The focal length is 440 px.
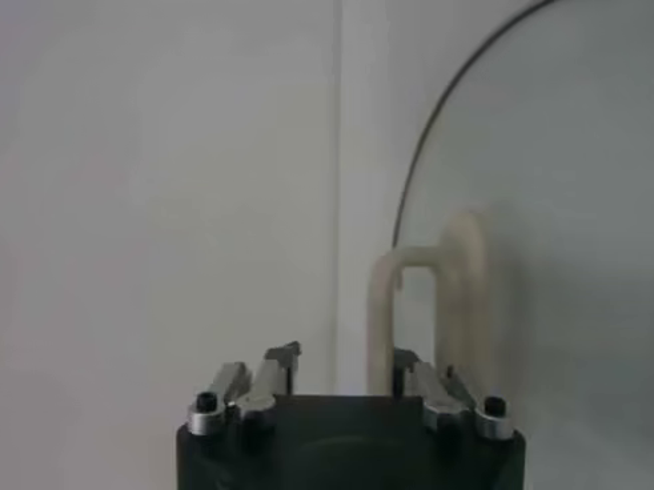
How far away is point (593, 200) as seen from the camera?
164 mm

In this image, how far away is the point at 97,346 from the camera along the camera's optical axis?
19.01 inches

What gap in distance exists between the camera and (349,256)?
464 mm

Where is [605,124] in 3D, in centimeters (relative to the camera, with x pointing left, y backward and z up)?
(-10.0, -15.8, 4.3)

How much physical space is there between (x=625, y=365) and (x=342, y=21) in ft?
1.432

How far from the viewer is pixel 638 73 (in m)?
0.145

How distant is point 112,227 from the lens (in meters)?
0.477

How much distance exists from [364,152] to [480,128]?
18.7 cm

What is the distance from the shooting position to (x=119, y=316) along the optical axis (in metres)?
0.484

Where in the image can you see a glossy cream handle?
(462, 306)

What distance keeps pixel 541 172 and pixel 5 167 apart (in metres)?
0.513

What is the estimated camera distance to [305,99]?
497 millimetres

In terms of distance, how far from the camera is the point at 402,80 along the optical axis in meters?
0.324

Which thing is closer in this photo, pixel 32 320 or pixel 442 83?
pixel 442 83

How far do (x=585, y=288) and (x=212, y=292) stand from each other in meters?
0.402

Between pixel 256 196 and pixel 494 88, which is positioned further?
pixel 256 196

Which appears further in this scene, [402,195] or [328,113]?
[328,113]

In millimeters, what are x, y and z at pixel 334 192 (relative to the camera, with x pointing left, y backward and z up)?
(-9, -505, 60)
